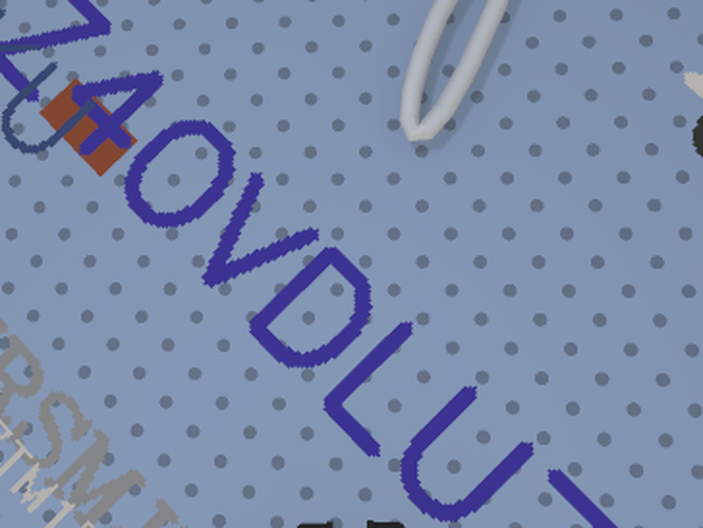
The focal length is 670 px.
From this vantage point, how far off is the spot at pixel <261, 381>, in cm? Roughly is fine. The spot at pixel <261, 381> appears at a camera distance of 15 centimetres.
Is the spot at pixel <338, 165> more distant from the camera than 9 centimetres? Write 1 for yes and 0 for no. 1
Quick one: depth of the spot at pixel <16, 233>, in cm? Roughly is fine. The distance between the lens and the spot at pixel <16, 233> is 16 centimetres.
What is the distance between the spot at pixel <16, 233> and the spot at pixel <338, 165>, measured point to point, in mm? distance from the spot at pixel <16, 233> to the spot at pixel <338, 165> is roughly 79 millimetres
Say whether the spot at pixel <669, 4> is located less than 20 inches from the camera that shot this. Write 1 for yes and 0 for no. 1
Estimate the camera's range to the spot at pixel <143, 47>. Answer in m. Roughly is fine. The camera sees the spot at pixel <143, 47> at a depth of 0.16 metres.
